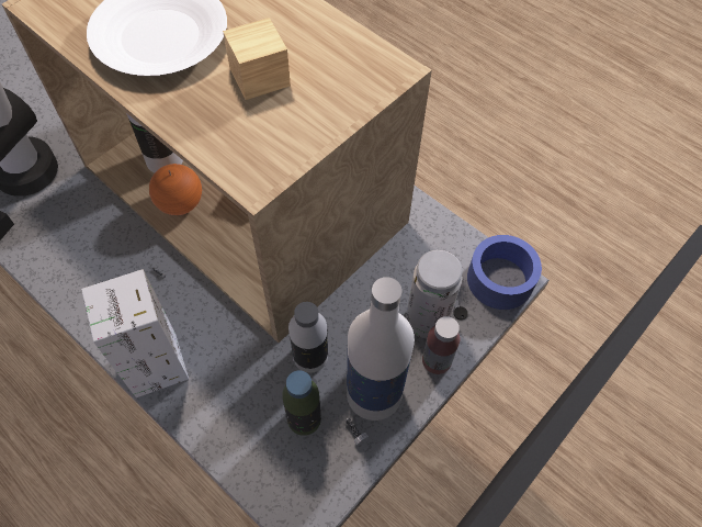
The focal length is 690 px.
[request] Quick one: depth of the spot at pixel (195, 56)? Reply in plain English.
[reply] 79.5 cm or so.
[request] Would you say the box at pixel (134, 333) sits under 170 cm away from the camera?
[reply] yes
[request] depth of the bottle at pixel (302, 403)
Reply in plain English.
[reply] Roughly 82.1 cm from the viewpoint.
